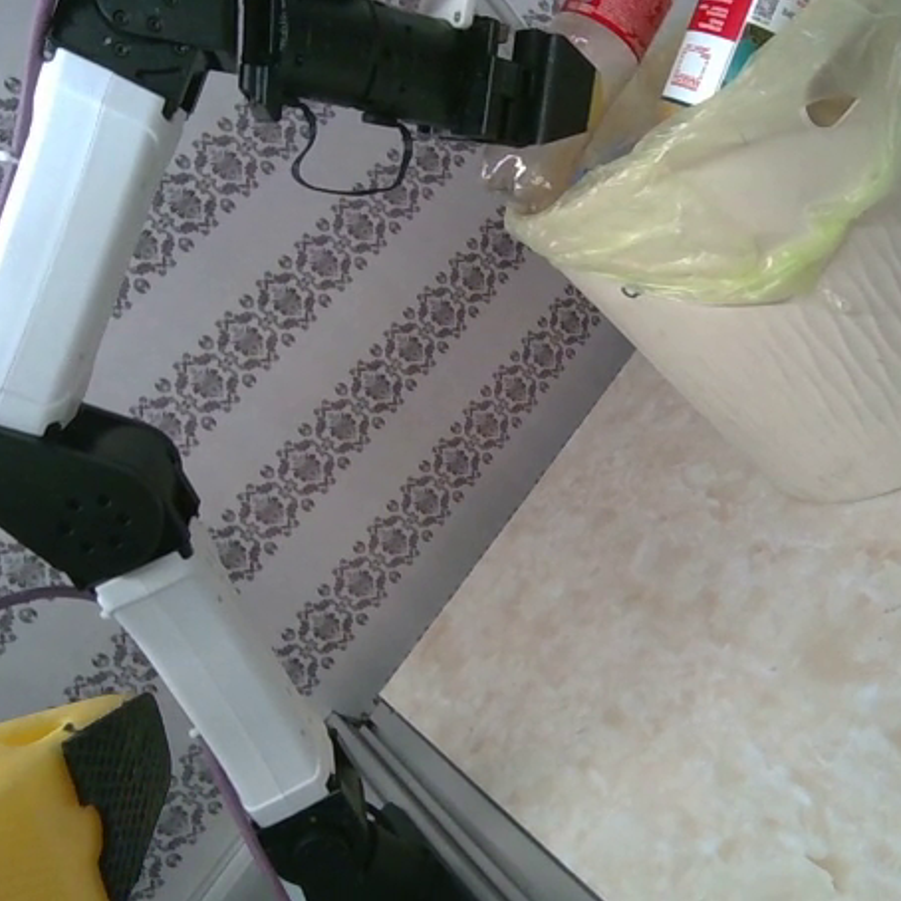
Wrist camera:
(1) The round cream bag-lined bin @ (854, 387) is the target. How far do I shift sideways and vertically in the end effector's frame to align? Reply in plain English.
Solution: You'd move 0.194 m to the right and 0.111 m down.
